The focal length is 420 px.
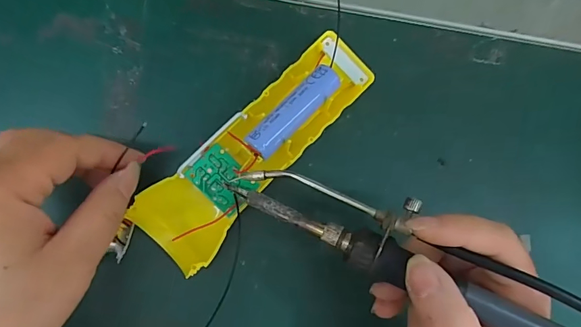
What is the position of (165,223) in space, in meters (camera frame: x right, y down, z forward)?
(-0.075, 0.036, 0.248)

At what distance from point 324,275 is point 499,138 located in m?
0.155

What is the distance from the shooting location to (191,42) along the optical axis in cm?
25.7

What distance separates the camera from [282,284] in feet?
0.850

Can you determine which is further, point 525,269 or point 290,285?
point 290,285

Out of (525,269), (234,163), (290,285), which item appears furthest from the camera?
(290,285)

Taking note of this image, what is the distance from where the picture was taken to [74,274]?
0.166 meters

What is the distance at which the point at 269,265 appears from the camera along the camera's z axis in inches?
10.23

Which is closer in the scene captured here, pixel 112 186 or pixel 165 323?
pixel 112 186

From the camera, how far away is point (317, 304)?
259 mm

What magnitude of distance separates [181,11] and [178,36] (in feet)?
0.050

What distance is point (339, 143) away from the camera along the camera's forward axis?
0.891ft

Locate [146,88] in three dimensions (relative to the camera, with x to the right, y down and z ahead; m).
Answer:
(-0.087, -0.045, 0.252)

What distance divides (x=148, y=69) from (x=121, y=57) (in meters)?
0.017

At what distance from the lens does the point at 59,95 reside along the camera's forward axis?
25.0 cm

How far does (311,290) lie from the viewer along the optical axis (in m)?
0.259

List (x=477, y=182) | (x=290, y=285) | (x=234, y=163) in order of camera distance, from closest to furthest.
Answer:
(x=234, y=163), (x=290, y=285), (x=477, y=182)

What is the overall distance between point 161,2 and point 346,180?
0.525ft

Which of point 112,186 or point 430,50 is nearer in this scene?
point 112,186

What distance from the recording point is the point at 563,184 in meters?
0.296

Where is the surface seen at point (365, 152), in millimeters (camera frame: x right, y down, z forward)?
(49, -7, 274)

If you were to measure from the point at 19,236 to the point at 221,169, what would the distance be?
0.105m
